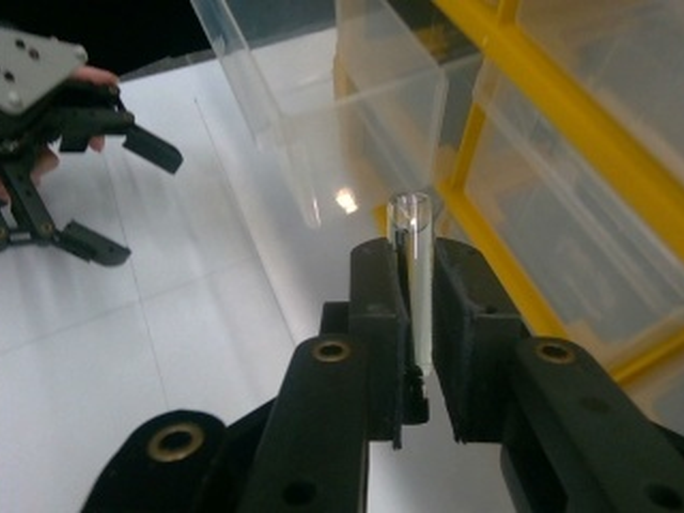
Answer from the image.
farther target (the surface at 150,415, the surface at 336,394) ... The surface at 150,415.
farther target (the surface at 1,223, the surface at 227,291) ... The surface at 227,291.
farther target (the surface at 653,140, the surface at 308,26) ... The surface at 308,26.
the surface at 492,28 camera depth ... 6.6 in.
